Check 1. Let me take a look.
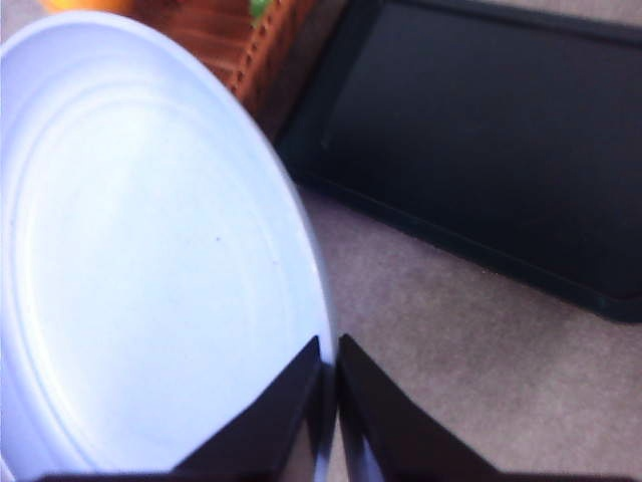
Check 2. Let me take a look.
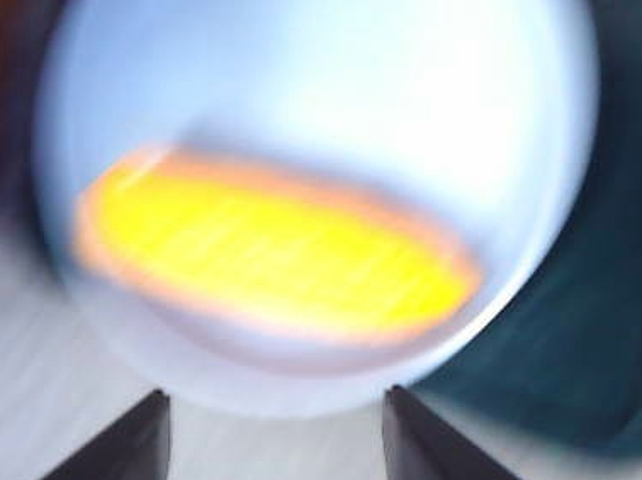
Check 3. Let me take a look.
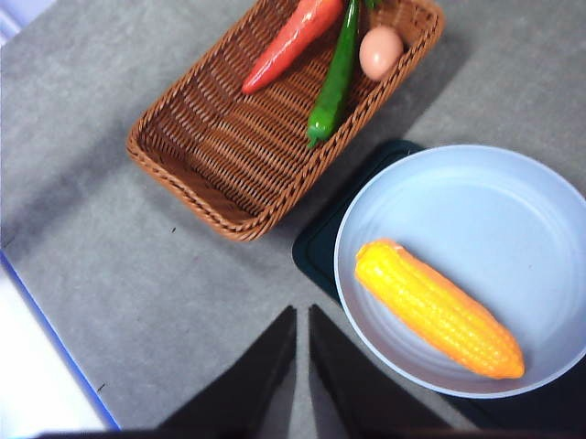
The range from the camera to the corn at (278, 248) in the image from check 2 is 244 mm.
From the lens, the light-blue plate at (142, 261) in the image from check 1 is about 174 mm away.
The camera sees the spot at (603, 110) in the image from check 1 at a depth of 261 mm.
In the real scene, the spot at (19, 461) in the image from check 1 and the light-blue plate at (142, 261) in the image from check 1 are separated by 111 mm, point to point.
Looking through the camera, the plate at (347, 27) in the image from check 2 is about 279 mm away.
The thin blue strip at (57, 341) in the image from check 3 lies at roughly 407 mm from the camera.
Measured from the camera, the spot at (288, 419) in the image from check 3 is 104 mm away.
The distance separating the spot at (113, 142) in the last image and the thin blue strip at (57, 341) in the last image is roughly 235 mm.
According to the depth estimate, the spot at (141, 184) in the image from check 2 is 261 mm from the camera.
